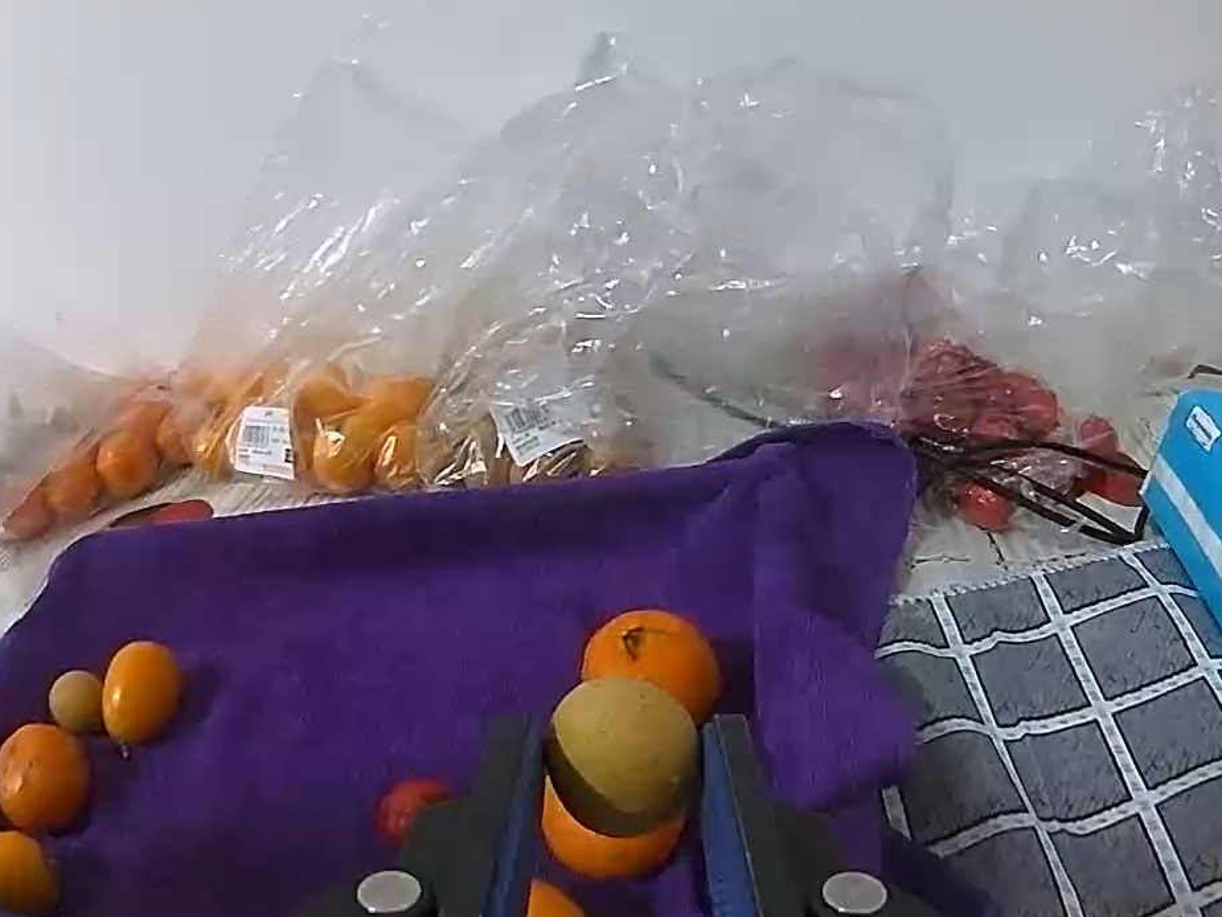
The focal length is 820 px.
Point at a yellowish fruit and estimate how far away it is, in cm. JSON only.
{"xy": [623, 745], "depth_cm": 11.2}
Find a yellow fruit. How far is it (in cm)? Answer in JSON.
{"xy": [146, 686], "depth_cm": 26.9}
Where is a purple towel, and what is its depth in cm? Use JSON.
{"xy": [352, 645], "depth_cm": 30.9}
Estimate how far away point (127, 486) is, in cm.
43.6
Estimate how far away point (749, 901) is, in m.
0.080
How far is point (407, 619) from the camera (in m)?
0.317
